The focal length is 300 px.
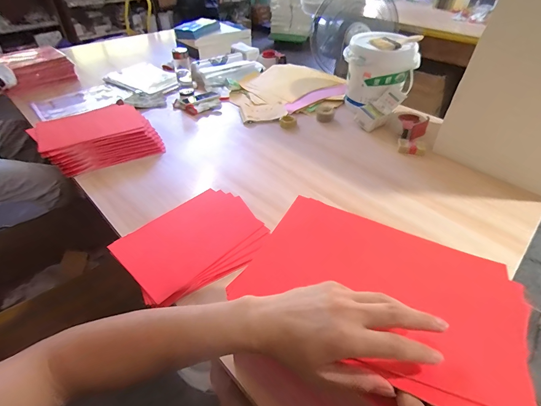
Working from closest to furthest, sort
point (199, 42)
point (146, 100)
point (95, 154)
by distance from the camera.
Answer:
point (95, 154) < point (146, 100) < point (199, 42)

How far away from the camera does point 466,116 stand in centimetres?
92.1

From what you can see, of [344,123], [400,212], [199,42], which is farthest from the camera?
[199,42]

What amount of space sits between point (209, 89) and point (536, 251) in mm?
1973

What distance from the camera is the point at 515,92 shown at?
0.826 meters

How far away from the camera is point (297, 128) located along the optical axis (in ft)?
3.722

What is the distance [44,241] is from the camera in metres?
1.311

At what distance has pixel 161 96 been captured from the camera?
132.4 cm

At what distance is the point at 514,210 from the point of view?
0.836 meters

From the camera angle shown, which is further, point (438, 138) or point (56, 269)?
point (56, 269)

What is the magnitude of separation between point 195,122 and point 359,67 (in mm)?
667

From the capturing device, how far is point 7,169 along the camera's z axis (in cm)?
110.5

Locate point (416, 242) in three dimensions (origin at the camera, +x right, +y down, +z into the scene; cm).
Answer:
(20.7, 5.6, 42.9)

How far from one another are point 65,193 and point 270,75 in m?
1.009

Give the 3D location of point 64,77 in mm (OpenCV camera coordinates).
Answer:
(-937, -575, 1396)

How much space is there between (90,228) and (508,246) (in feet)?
4.992

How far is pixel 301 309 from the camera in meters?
0.297

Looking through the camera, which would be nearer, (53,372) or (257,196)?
(53,372)

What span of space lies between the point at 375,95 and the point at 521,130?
480 mm

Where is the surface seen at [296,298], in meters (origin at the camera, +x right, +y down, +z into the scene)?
(0.027, 0.097, 0.313)

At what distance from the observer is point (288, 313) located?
0.297m

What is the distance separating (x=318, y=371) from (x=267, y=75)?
140.2 centimetres

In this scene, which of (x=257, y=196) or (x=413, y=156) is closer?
(x=257, y=196)
